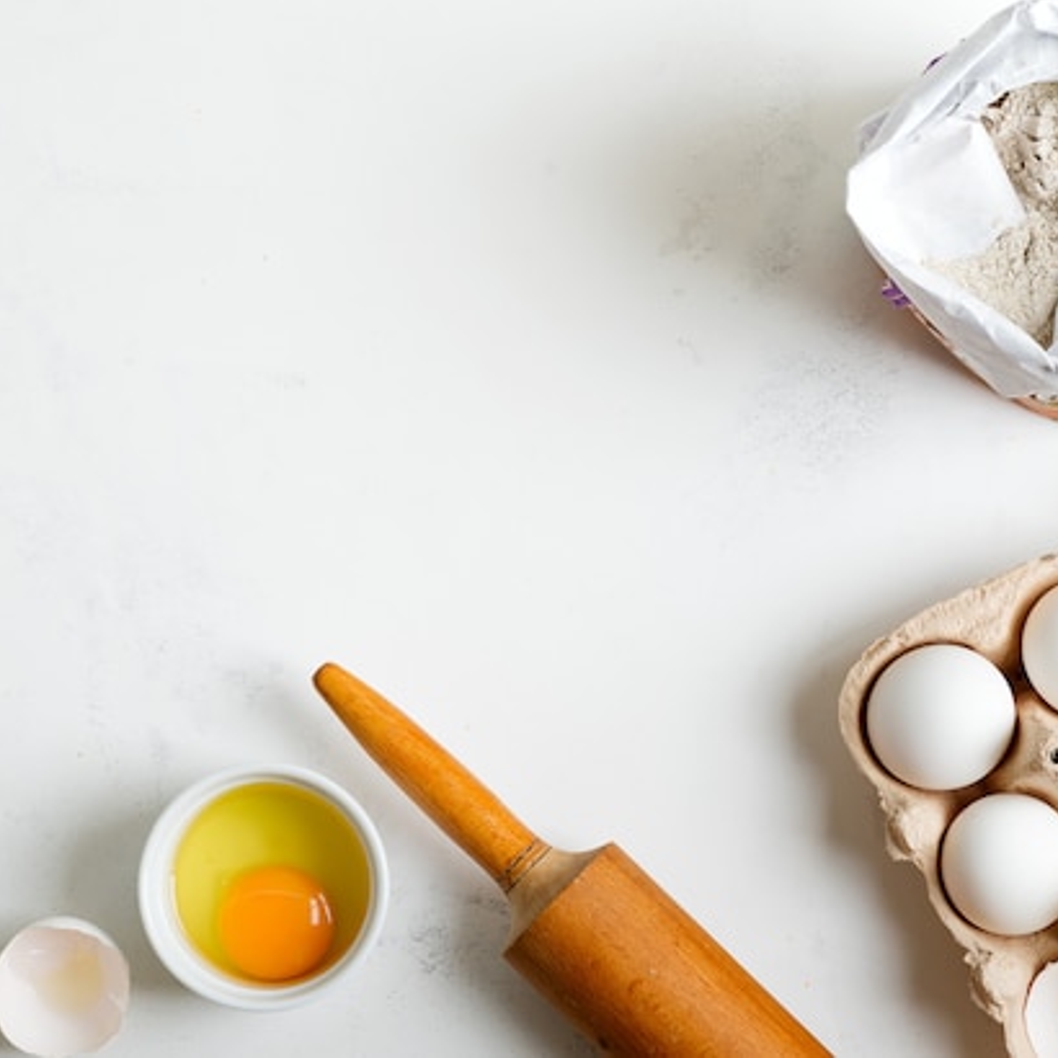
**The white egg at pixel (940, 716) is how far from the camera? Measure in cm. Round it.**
around 80 centimetres

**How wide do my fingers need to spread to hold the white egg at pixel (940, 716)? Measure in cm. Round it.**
around 4 centimetres

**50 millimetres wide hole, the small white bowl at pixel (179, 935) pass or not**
no

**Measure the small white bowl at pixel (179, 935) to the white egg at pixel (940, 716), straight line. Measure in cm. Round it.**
around 24 centimetres

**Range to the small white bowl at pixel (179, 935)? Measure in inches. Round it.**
around 32 inches

